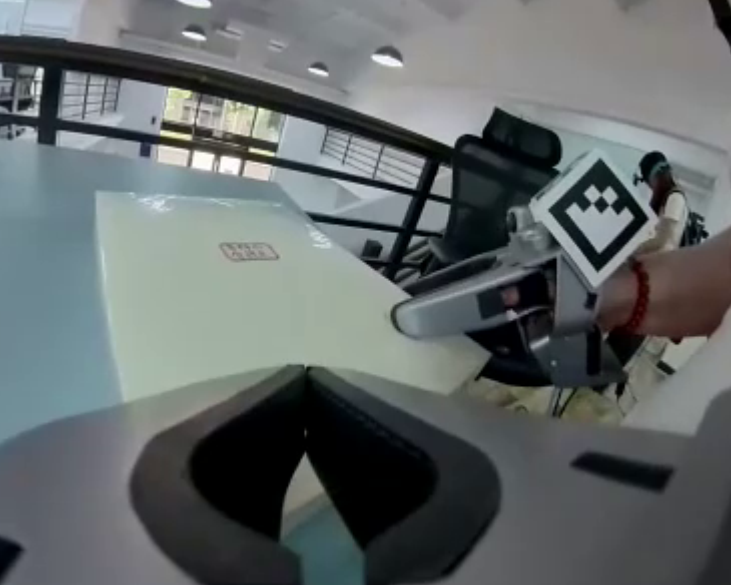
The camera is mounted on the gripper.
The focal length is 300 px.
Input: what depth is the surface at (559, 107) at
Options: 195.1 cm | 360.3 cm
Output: 360.3 cm
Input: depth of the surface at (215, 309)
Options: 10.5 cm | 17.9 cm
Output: 17.9 cm
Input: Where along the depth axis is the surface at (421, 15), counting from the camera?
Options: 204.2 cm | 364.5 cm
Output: 364.5 cm
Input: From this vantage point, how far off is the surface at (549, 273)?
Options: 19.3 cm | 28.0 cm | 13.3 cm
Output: 19.3 cm
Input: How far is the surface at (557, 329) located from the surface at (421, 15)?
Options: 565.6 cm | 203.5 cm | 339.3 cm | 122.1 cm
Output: 565.6 cm
